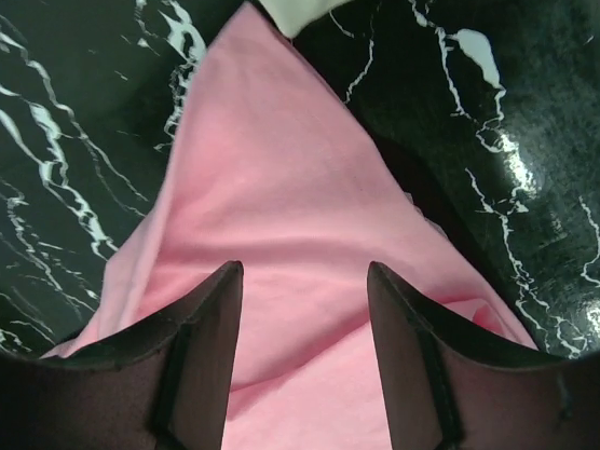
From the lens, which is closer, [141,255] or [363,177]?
[363,177]

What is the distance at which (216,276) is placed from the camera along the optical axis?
12.9cm

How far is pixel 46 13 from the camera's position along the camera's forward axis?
0.202 meters

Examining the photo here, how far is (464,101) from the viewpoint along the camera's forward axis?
0.170 meters

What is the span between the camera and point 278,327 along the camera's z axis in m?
0.269

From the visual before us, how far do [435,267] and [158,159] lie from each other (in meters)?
0.156

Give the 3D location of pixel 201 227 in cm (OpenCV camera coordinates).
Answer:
(-5.5, 0.1, 23.6)

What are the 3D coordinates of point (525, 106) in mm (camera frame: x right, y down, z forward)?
(90, -47, 164)

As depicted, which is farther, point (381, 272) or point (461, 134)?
point (461, 134)

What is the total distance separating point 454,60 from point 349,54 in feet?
0.139

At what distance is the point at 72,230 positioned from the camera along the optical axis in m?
0.278

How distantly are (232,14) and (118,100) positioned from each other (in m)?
0.080

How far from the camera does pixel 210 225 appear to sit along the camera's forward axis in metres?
0.234

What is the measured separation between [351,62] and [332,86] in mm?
13

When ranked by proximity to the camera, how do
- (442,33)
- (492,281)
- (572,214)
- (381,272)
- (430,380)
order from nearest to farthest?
(430,380)
(381,272)
(442,33)
(572,214)
(492,281)

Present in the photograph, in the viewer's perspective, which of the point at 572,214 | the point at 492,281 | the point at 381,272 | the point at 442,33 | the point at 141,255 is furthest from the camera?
the point at 141,255

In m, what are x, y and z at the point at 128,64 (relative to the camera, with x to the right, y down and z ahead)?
(-0.083, -0.078, 0.204)

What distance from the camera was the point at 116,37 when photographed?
0.652 feet

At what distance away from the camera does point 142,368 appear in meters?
0.064

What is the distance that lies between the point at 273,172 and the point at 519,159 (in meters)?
0.111

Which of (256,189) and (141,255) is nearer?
(256,189)

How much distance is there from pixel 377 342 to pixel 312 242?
9.9 centimetres

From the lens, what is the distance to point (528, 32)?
151 millimetres
